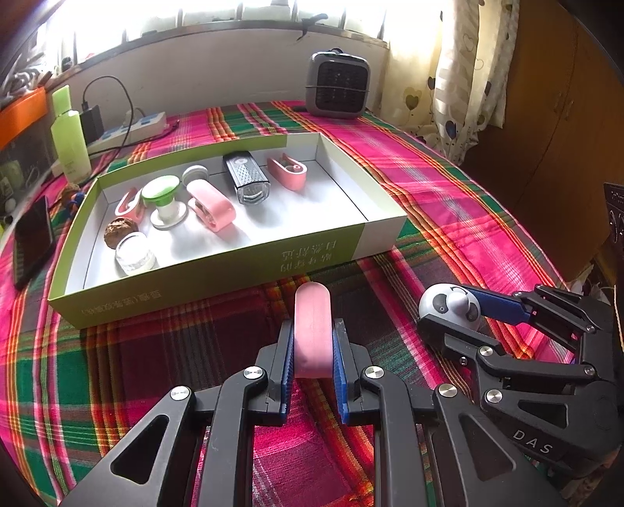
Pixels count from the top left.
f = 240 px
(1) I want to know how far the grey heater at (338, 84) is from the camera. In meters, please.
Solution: 0.337 m
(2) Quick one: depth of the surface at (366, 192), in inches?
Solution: 7.3 in
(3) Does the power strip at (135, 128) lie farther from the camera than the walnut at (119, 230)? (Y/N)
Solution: Y
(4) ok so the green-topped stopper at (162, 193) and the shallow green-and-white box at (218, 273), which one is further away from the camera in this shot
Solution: the green-topped stopper
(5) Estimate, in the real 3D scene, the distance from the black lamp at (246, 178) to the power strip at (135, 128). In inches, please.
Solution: 11.9 in
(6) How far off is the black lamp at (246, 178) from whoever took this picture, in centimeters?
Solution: 17.7 cm
